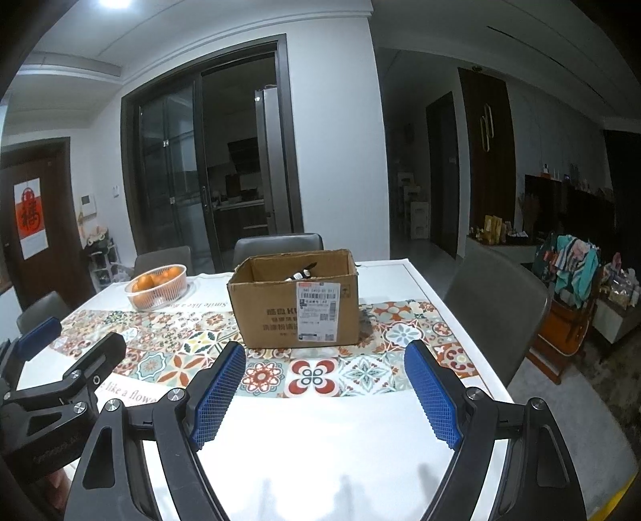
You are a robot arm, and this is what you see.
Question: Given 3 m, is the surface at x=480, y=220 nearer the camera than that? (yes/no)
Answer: yes

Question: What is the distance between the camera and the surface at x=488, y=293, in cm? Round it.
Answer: approx. 49 cm

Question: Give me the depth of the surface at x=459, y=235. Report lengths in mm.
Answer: approx. 2627 mm

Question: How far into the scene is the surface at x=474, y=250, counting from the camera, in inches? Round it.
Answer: approx. 23 in

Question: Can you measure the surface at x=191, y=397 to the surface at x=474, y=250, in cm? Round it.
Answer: approx. 71 cm

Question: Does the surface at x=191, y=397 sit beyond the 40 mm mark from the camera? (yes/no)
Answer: yes

